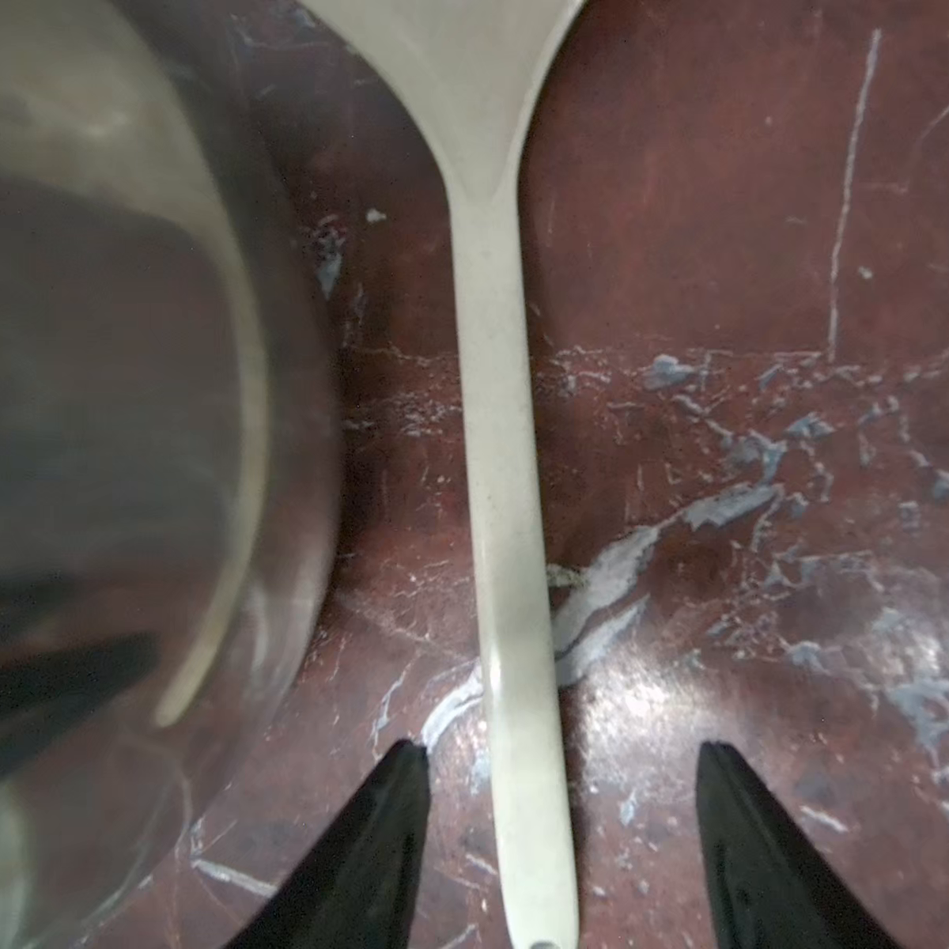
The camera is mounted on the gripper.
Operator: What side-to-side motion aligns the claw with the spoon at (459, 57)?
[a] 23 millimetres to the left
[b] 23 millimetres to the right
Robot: [a] 23 millimetres to the left
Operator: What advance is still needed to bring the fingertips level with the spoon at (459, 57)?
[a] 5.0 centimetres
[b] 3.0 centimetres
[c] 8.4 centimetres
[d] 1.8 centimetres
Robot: [c] 8.4 centimetres
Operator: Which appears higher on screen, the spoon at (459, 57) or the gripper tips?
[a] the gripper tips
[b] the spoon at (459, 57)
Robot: [b] the spoon at (459, 57)
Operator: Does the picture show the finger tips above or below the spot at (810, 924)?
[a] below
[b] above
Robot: [b] above
